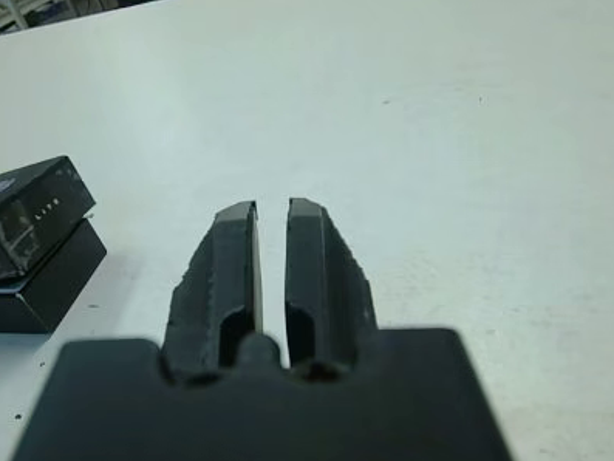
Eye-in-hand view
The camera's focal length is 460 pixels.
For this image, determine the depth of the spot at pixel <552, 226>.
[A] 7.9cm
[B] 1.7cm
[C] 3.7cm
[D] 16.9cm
D
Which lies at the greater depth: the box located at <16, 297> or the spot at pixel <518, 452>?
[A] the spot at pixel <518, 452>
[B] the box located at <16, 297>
B
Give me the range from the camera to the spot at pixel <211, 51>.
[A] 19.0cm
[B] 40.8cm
B
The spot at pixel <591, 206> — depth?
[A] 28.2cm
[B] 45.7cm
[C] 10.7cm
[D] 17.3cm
D
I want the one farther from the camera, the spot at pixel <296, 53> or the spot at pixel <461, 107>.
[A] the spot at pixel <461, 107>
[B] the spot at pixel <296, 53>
B
